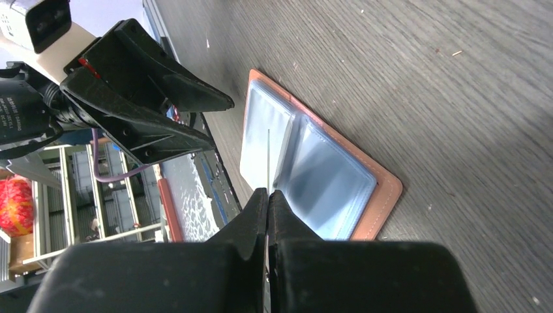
Operator: Tell me how much more distant point 445,148 is than point 518,25. I need it in centimeters. Use a full sentence.
Robot: Seen from the camera, point 445,148 lies further off than point 518,25 by about 3 centimetres.
Operator: how far is point 445,148 from point 412,182 in real life
I need it in centimeters. Use a full sentence.
Robot: The vector from point 412,182 to point 445,148 has a length of 2 centimetres.
Operator: How far from the camera would you say point 498,106 is in centimeters? Use a full sentence.
Robot: The camera sees point 498,106 at a depth of 10 centimetres.
Operator: Estimate the distance between the camera and point 412,182. I need it in centimeters. Use a full sentence.
Robot: The depth of point 412,182 is 13 centimetres.
Operator: Please determine how far apart point 498,106 and point 522,295 are. I need it in centimeters. Use a full sentence.
Robot: The segment joining point 498,106 and point 522,295 has a length of 7 centimetres.
Operator: Tell me the distance from the viewpoint to point 180,194. I need it in centimeters. Use a full sentence.
Robot: The camera sees point 180,194 at a depth of 66 centimetres.
Operator: Estimate the camera's range to point 522,295. I need it in centimeters. Use a full sentence.
Robot: Looking through the camera, point 522,295 is about 10 centimetres away.
Operator: Estimate depth: point 440,163. I need it in centimeters. Use a full sentence.
Robot: As far as I can tell, point 440,163 is 12 centimetres from the camera.
